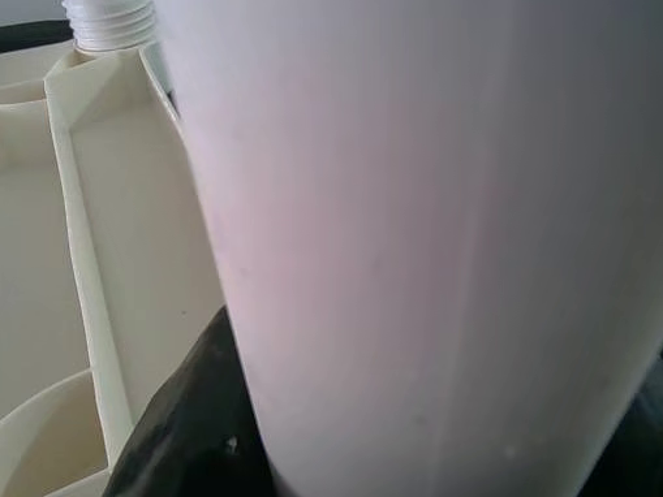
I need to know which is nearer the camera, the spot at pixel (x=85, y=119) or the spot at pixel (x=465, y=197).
the spot at pixel (x=465, y=197)
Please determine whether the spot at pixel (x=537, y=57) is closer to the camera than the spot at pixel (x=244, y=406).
yep
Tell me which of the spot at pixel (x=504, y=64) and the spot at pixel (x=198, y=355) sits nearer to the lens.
the spot at pixel (x=504, y=64)
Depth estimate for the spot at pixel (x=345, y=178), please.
approximately 0.048 metres
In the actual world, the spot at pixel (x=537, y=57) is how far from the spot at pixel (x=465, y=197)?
approximately 0.013 metres
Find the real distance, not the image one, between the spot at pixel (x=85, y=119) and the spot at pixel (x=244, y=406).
approximately 0.276 metres
